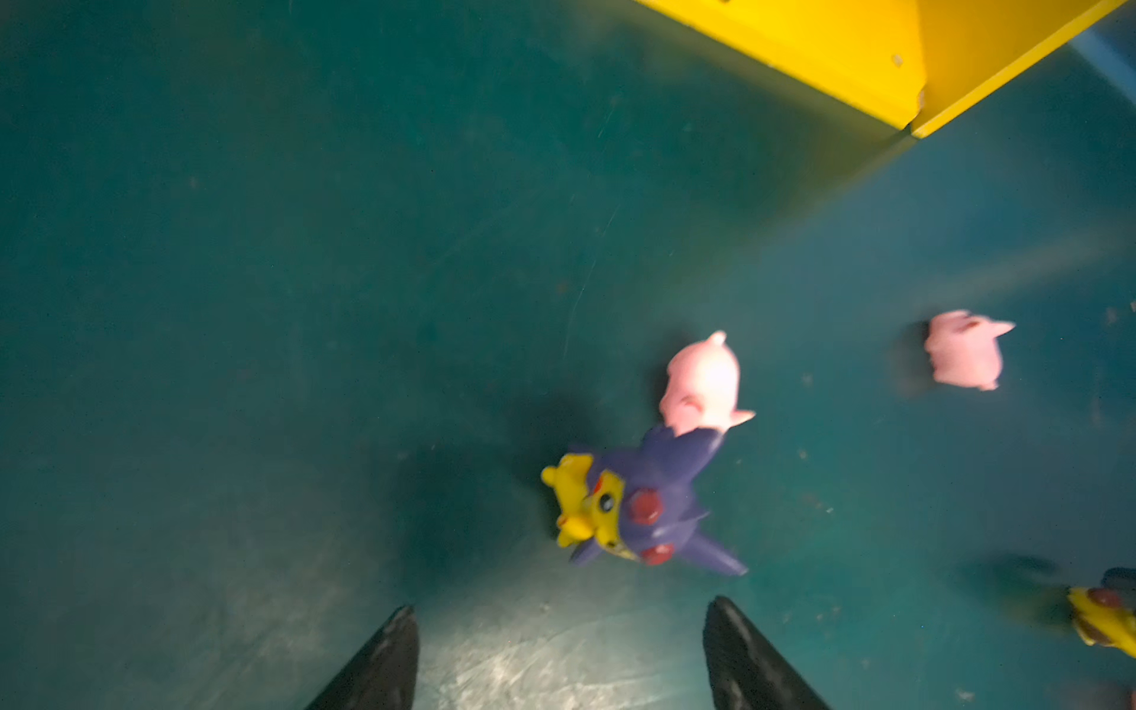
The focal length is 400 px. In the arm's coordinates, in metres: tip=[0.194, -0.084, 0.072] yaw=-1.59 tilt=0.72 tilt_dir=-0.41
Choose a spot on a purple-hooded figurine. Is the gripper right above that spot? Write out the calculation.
Purple-hooded figurine: at (633, 511)
Spot straight below the gripper: (502, 566)
Error right in the image ~ 0.028 m
Error up in the image ~ 0.022 m
Image right, in the arm's axes = (cos(yaw), sin(yaw)) = (cos(-1.59), sin(-1.59)) = (-0.019, -1.000)
Image up, in the arm's axes = (-sin(yaw), cos(yaw)) = (1.000, -0.019)
Move = error right * image right + error up * image up = 0.028 * (-0.019, -1.000) + 0.022 * (1.000, -0.019) = (0.021, -0.028) m
Goal = tip + move = (0.194, -0.084) + (0.021, -0.028) = (0.215, -0.112) m
Distance to move = sqrt(0.021**2 + (-0.028)**2) = 0.035 m
Lined up (within 0.02 m)? 0.035 >= 0.02, so no
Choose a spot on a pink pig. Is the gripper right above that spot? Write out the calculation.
Pink pig: at (700, 400)
Spot straight below the gripper: (502, 566)
Error right in the image ~ 0.078 m
Error up in the image ~ 0.060 m
Image right, in the arm's axes = (cos(yaw), sin(yaw)) = (cos(-1.59), sin(-1.59)) = (-0.019, -1.000)
Image up, in the arm's axes = (-sin(yaw), cos(yaw)) = (1.000, -0.019)
Move = error right * image right + error up * image up = 0.078 * (-0.019, -1.000) + 0.060 * (1.000, -0.019) = (0.059, -0.079) m
Goal = tip + move = (0.194, -0.084) + (0.059, -0.079) = (0.253, -0.163) m
Distance to move = sqrt(0.059**2 + (-0.079)**2) = 0.099 m
Lined up (within 0.02 m)? 0.099 >= 0.02, so no
